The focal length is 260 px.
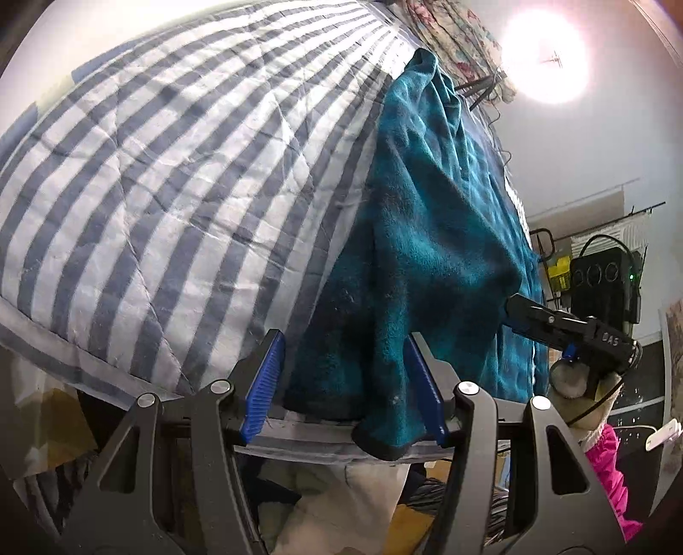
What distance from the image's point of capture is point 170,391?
0.084 metres

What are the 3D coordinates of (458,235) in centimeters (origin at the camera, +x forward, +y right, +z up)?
(18.2, 8.7, 2.6)

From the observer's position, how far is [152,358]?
0.267ft

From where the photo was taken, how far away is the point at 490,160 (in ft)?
1.850

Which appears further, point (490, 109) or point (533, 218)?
point (533, 218)

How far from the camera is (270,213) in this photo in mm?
136

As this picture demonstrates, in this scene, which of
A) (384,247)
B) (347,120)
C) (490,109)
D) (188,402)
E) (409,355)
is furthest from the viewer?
(490,109)

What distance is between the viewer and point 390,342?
0.418 ft

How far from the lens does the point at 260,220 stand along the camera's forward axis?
0.131m

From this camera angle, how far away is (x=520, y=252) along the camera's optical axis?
1.588ft

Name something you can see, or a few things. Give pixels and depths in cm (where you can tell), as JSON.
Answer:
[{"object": "teal fleece garment", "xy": [427, 222], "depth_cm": 17.5}, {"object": "bright lamp", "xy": [544, 58]}, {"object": "striped quilt", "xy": [171, 192], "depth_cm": 10.1}, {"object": "pink sleeve", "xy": [606, 461]}]

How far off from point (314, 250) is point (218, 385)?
0.095 meters

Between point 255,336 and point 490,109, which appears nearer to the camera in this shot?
point 255,336

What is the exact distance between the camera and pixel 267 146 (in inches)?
5.63

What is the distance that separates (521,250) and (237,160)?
23.43 inches

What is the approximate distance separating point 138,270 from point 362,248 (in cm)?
11.5

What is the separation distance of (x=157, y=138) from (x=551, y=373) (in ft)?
1.146

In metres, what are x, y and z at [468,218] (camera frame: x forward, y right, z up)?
(0.184, 0.097, 0.040)
